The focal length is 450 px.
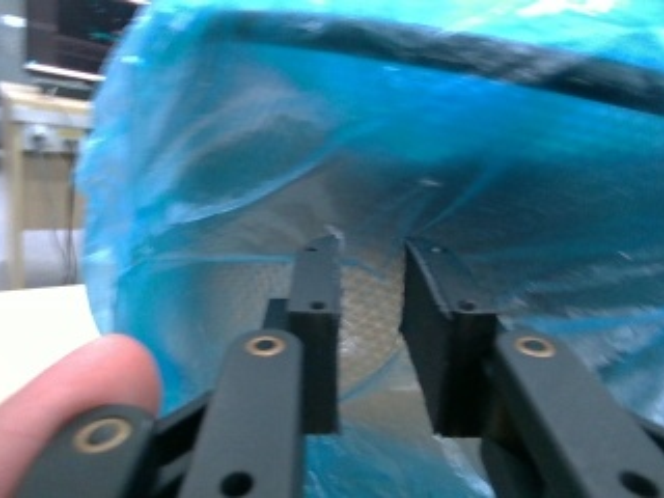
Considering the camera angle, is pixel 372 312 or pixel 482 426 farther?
pixel 372 312

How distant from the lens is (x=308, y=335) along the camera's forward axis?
7.7 centimetres

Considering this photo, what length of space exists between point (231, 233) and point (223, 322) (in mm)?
29

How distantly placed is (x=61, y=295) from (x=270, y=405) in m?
0.522

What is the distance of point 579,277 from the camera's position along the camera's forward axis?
122 millimetres

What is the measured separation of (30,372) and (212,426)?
1.315 feet

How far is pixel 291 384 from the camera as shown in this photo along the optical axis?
0.202ft

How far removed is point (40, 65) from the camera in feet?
5.363

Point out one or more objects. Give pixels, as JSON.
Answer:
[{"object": "bag", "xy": [411, 156]}]

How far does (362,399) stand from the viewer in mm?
143

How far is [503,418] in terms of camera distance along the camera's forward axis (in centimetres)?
7.1

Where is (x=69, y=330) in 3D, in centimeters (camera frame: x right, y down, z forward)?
(-25.5, 8.0, 43.5)

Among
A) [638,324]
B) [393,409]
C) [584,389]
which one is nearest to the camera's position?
[584,389]

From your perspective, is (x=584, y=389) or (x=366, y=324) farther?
(x=366, y=324)

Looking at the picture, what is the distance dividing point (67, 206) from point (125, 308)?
1.540m

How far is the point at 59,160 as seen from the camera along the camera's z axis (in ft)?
4.593

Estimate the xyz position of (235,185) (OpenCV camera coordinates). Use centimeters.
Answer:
(-3.1, -2.0, 14.4)

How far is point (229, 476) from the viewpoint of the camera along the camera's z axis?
48 mm
